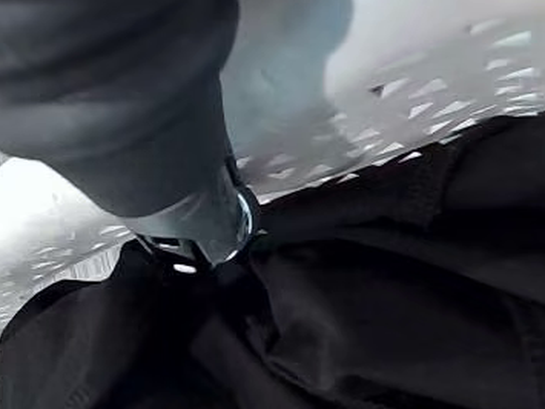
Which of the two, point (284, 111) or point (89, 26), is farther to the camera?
point (284, 111)

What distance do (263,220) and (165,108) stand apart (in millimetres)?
67

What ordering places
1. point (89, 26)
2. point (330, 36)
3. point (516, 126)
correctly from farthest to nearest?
point (516, 126) > point (330, 36) > point (89, 26)

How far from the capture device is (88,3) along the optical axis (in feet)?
0.136

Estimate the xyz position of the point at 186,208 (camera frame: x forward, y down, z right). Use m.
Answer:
(0.076, 0.000, -0.014)

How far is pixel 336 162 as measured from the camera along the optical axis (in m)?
0.106

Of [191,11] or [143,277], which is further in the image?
[143,277]

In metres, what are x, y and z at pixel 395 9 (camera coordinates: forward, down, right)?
(0.065, -0.027, 0.017)

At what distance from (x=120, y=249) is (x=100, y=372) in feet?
0.113

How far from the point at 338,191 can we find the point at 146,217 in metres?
0.055

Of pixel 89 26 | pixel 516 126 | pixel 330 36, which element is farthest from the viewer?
pixel 516 126

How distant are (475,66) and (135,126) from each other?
6.0 cm

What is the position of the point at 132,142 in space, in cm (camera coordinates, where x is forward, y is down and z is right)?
(5.6, -0.8, -1.7)

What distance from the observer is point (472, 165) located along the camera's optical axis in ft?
0.355

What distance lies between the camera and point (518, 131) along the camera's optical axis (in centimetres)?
10.5

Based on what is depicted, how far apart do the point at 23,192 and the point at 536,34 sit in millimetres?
103

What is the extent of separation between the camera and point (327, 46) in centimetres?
6.8

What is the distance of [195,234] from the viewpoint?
8.7cm

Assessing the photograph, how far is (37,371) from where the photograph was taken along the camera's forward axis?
14.9cm

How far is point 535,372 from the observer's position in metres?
0.096

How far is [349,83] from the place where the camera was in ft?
0.241

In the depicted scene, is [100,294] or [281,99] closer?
[281,99]

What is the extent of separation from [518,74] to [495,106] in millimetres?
12
